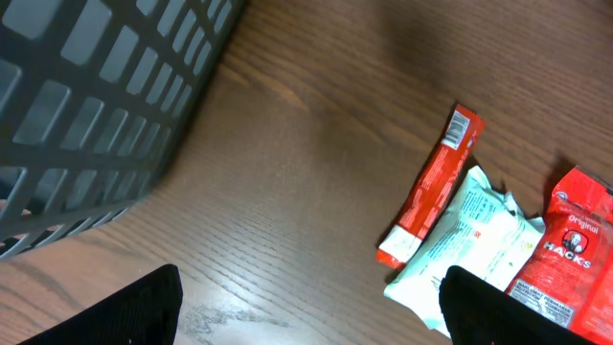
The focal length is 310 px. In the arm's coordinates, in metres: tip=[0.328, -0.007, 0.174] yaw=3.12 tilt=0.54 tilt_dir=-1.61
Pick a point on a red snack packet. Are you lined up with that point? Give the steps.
Red snack packet: pixel (428, 196)
Going straight down, the gripper lands at: (304, 227)
Offset right in the picture ≈ 0.107 m
Offset up in the picture ≈ 0.028 m
Picture right, in the arm's axes = (cos(yaw), sin(yaw)) = (cos(3.12), sin(3.12)) = (-1.000, 0.022)
Picture up, in the arm's axes = (-sin(yaw), cos(yaw)) = (-0.022, -1.000)
Move = offset right * picture right + offset up * picture up = 0.107 * (-1.000, 0.022) + 0.028 * (-0.022, -1.000) = (-0.108, -0.026) m
Goal = tip + move = (0.328, -0.007) + (-0.108, -0.026) = (0.220, -0.033) m
Distance to move = sqrt((-0.108)^2 + (-0.026)^2) = 0.111 m
Lined up (within 0.02 m)? 0.111 >= 0.02, so no
